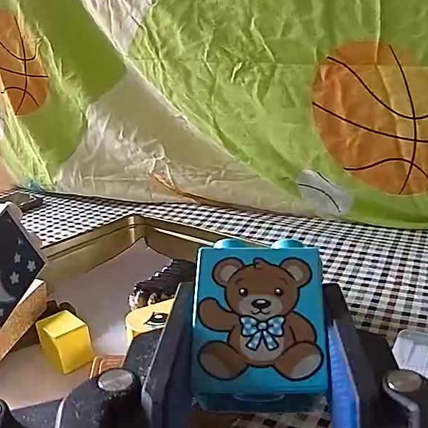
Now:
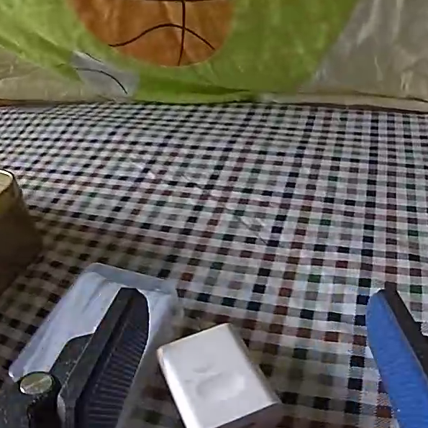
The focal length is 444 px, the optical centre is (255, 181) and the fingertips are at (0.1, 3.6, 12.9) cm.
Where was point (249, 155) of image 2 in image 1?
out of view
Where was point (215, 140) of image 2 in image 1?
out of view
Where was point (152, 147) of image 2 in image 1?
[380, 257]
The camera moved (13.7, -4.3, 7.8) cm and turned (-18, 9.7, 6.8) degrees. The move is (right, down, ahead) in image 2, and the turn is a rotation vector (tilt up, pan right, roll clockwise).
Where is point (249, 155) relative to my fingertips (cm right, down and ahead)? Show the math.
In image 1: out of view, so can't triangulate
Depth by eye ≈ 34.3 cm
Right of the camera = (x - centre x) × depth / focal length = (249 - 255) × 34.3 / 444 = -0.5 cm
Down from the camera = (y - centre y) × depth / focal length = (155 - 181) × 34.3 / 444 = -2.0 cm
From the fingertips = (right, down, depth) - fingertips = (-0.5, -2.0, 34.3) - (0.1, 3.6, 12.9) = (-0.6, -5.6, 21.4) cm
Between the fingers? no
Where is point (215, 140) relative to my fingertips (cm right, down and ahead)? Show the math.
In image 1: out of view, so can't triangulate
Depth by eye ≈ 36.5 cm
Right of the camera = (x - centre x) × depth / focal length = (215 - 255) × 36.5 / 444 = -3.3 cm
Down from the camera = (y - centre y) × depth / focal length = (140 - 181) × 36.5 / 444 = -3.4 cm
From the fingertips = (right, down, depth) - fingertips = (-3.3, -3.4, 36.5) - (0.1, 3.6, 12.9) = (-3.4, -7.0, 23.6) cm
Between the fingers? no
